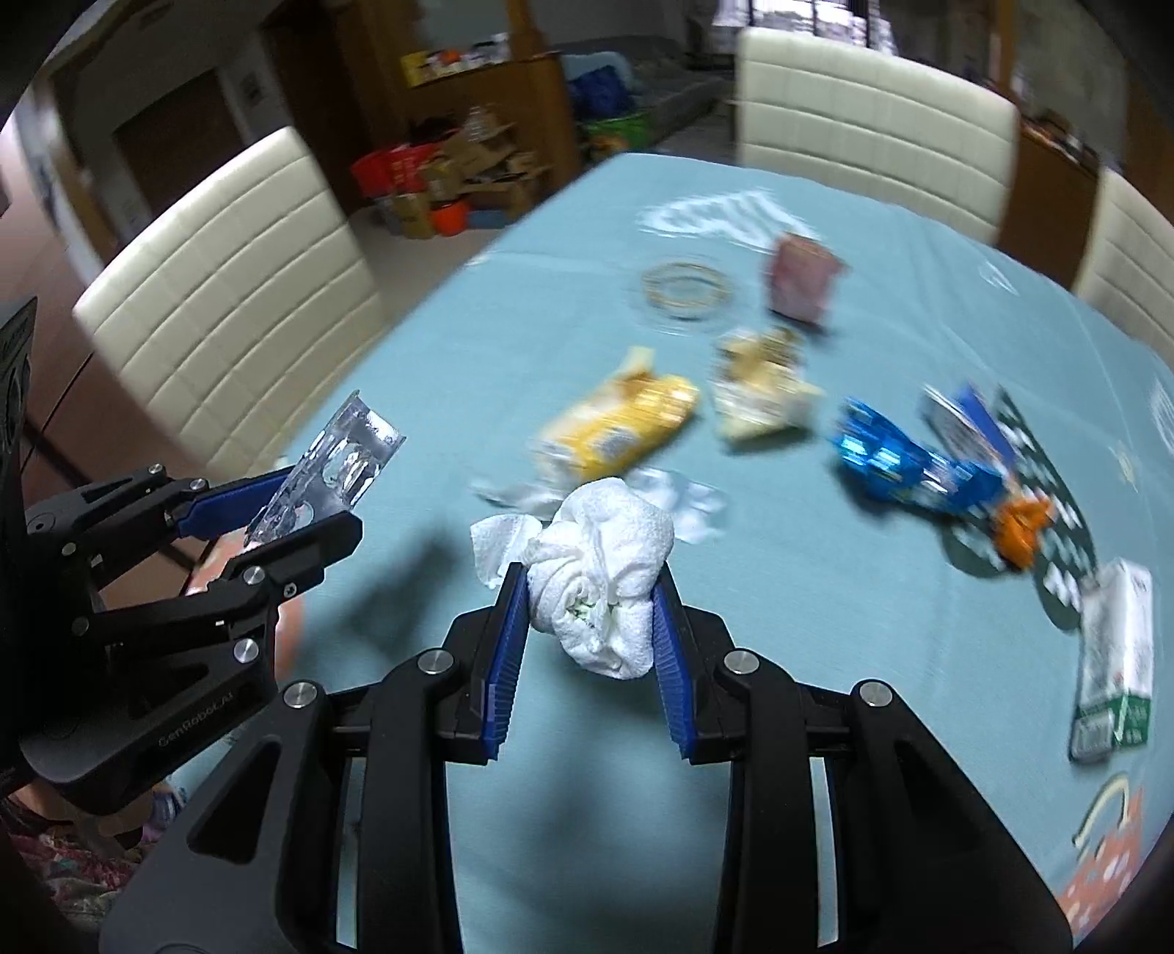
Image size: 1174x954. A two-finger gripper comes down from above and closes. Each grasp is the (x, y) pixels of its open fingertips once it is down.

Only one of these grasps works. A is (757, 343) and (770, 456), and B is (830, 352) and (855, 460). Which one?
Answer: A

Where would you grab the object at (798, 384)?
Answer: [[718, 352], [821, 433]]

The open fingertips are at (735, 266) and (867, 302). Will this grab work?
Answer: Yes

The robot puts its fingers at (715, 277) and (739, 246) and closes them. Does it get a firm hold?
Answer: No

